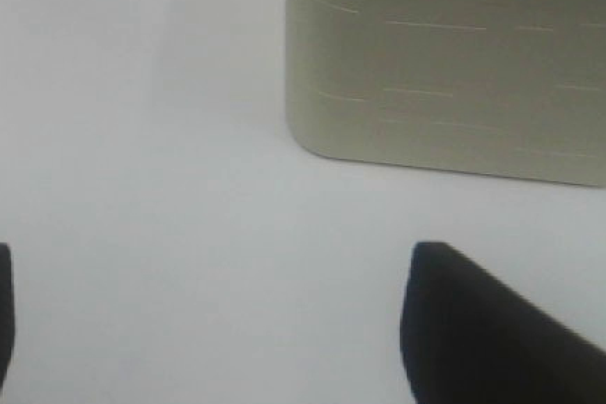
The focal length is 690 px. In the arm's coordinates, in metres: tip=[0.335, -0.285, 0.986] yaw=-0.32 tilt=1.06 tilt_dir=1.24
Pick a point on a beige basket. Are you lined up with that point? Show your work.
Beige basket: pixel (445, 38)
Spot straight below the gripper: below the picture
Offset right in the picture ≈ 0.116 m
Offset up in the picture ≈ 0.180 m
Picture right, in the arm's axes = (cos(yaw), sin(yaw)) = (cos(-0.32), sin(-0.32)) = (0.949, -0.315)
Picture up, in the arm's axes = (-sin(yaw), cos(yaw)) = (0.315, 0.949)
Move = offset right * picture right + offset up * picture up = 0.116 * (0.949, -0.315) + 0.180 * (0.315, 0.949) = (0.167, 0.134) m
New position = tip + move = (0.335, -0.285) + (0.167, 0.134) = (0.502, -0.151) m
Distance to move = sqrt(0.167^2 + 0.134^2) = 0.214 m
Lined up (within 0.02 m)? 0.214 >= 0.02, so no
